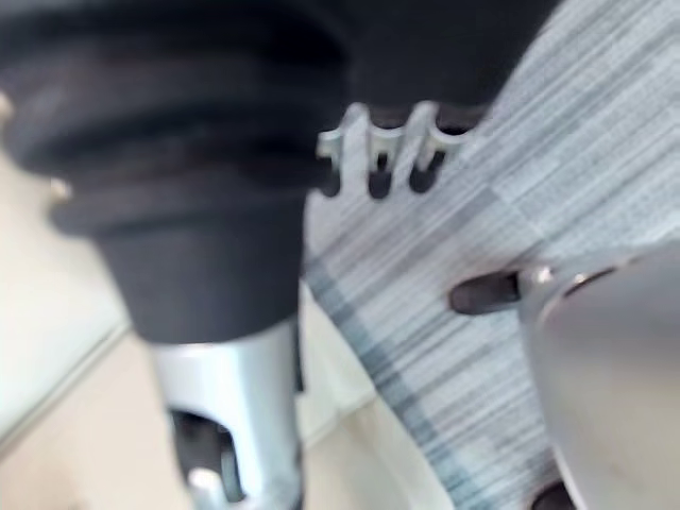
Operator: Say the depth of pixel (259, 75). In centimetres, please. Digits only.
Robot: 4.6
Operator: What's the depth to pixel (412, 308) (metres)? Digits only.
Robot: 0.552
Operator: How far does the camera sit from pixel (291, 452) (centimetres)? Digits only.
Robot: 6.7
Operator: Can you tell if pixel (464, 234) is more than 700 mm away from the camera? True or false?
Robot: false
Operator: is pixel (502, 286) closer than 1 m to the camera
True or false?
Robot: true
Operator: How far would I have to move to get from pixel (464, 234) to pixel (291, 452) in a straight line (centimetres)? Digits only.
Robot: 54.2
